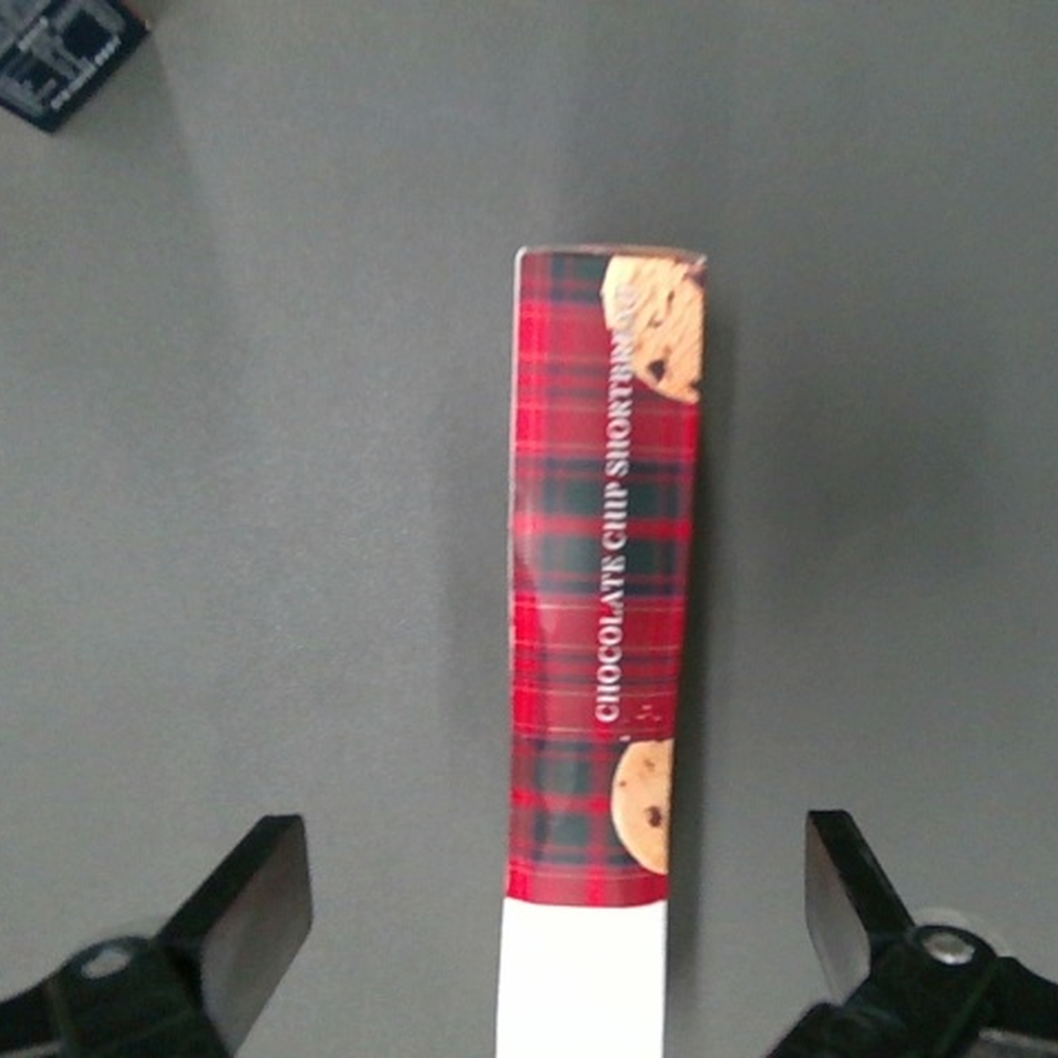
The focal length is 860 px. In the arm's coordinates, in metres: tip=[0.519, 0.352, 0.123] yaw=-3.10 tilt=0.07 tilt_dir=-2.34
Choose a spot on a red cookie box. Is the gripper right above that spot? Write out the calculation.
Red cookie box: at (607, 594)
Where the gripper would land: (552, 749)
Gap right in the picture ≈ 0.013 m
Gap up in the picture ≈ 0.035 m
Picture right, in the arm's axes = (cos(yaw), sin(yaw)) = (cos(-3.10), sin(-3.10)) = (-0.999, -0.042)
Picture up, in the arm's axes = (-sin(yaw), cos(yaw)) = (0.042, -0.999)
Move = gap right · picture right + gap up · picture up = 0.013 · (-0.999, -0.042) + 0.035 · (0.042, -0.999) = (-0.012, -0.036) m
Goal = tip + move = (0.519, 0.352) + (-0.012, -0.036) = (0.507, 0.316) m
Length of the move = √((-0.012)² + (-0.036)²) = 0.038 m
Lined up (within 0.02 m)? 0.038 ≥ 0.02, so no
